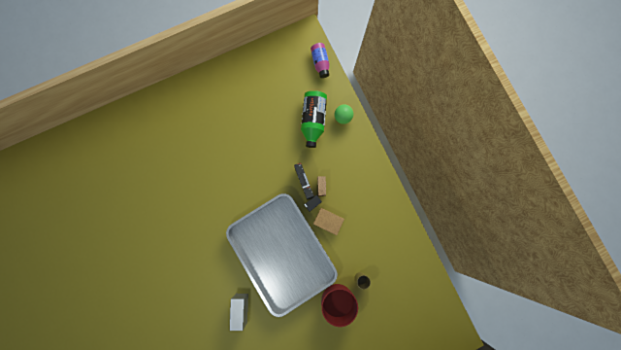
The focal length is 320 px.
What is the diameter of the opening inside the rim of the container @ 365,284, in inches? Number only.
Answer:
1.4
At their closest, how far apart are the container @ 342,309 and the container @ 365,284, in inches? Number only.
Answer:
0.9
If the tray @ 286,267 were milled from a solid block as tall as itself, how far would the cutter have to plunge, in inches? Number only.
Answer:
1.4
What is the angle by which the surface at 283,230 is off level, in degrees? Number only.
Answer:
0
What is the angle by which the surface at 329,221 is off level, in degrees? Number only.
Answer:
0
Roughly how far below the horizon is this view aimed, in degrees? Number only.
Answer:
83
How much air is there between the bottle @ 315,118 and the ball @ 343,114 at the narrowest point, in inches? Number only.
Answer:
1.0
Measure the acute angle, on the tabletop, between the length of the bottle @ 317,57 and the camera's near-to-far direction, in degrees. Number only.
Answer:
16
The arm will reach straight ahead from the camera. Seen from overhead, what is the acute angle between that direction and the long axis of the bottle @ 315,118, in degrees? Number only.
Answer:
3
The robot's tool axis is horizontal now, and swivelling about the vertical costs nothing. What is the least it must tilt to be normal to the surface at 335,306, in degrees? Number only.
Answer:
90
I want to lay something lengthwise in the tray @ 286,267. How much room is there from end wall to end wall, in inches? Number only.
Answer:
10.7
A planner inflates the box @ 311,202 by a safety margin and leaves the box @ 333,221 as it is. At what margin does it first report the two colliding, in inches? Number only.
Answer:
0.4
